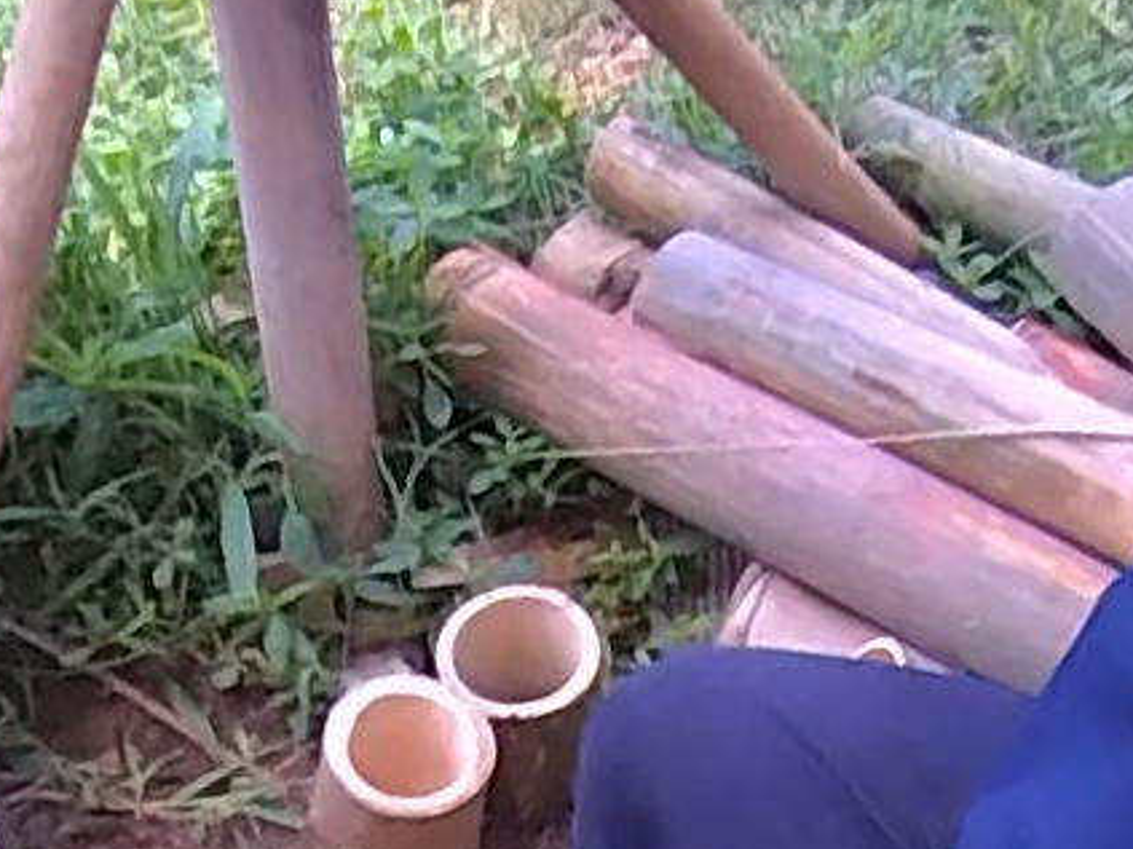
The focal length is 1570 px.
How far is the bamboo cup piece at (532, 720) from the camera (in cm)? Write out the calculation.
Endpoints: (519, 584), (519, 828)
Real span ≈ 12.5 cm
Span in pixels = 828 − 584 = 244 px
Distance from the camera = focal length × real span / span in pixels = 1570 × 12.5 / 244 = 80.4 cm
